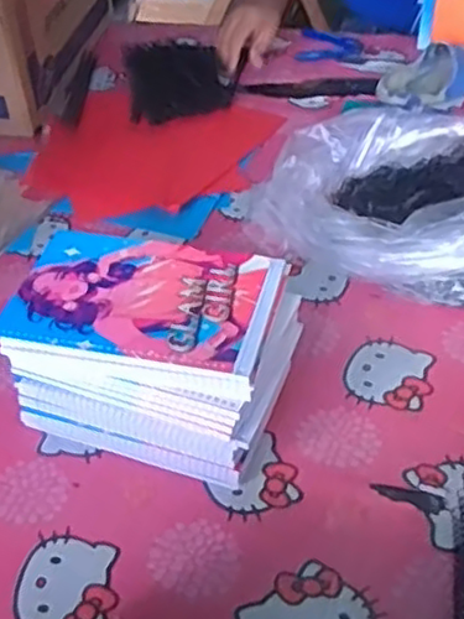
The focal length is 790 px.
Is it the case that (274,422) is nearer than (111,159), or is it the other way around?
(274,422)

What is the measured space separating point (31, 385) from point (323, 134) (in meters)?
0.455

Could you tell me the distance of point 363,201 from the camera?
86.6 centimetres

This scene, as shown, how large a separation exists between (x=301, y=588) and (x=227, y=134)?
65.9 cm

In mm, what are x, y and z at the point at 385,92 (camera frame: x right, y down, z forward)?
(208, -298, 1120)

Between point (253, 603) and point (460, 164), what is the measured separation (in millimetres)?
506

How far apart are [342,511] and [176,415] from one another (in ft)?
0.478

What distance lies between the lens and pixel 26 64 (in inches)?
41.54

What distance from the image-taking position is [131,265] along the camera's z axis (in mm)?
674

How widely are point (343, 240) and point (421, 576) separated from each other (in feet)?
1.077

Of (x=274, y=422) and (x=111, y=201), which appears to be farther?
(x=111, y=201)

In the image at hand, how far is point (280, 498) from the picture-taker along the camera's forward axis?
24.70 inches

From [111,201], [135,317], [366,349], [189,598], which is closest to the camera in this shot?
[189,598]

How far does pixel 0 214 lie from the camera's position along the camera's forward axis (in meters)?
0.940

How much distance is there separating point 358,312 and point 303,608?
32.0 centimetres

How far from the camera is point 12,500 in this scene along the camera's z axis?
627 millimetres

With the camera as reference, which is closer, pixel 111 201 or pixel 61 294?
pixel 61 294

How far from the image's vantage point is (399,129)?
0.916 metres

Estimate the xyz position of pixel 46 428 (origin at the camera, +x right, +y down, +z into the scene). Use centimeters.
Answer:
(-16.1, 10.4, 67.4)

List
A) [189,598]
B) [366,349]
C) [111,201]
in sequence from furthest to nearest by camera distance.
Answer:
[111,201]
[366,349]
[189,598]

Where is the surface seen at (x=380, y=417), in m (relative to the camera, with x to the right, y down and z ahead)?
(0.124, 0.092, 0.692)

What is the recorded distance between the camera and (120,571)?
578 mm

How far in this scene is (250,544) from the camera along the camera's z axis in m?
0.597
